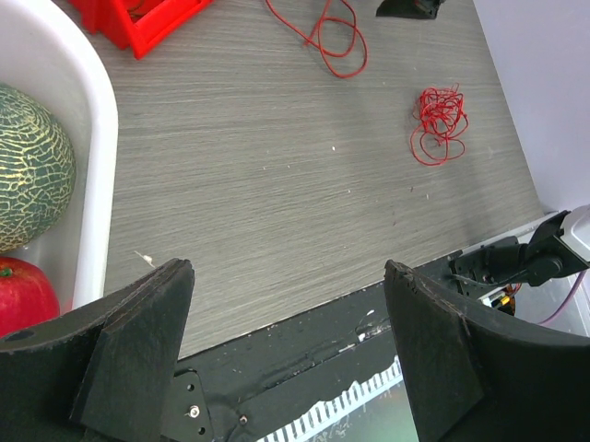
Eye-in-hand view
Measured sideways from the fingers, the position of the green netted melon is 15.5 cm left.
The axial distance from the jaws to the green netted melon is 9.0 cm.
